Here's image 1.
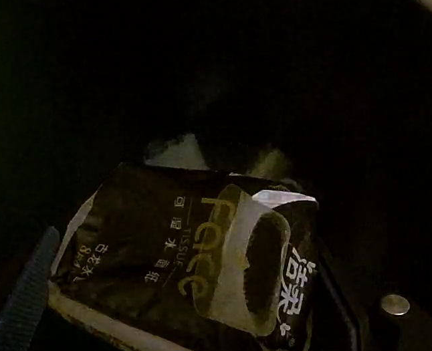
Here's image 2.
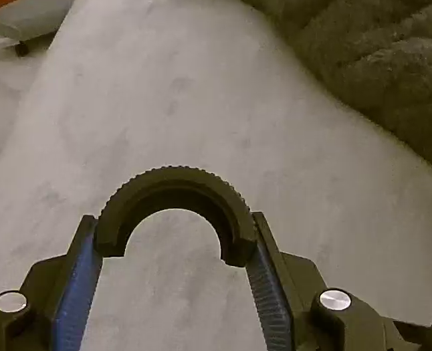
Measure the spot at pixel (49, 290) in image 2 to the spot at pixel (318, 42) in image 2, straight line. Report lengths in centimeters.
30.3
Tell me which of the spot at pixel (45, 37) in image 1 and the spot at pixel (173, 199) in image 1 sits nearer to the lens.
spot at pixel (173, 199) in image 1
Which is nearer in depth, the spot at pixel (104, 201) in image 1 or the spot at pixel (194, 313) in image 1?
spot at pixel (194, 313) in image 1
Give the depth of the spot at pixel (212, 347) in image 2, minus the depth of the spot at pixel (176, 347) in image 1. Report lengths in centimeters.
12.4
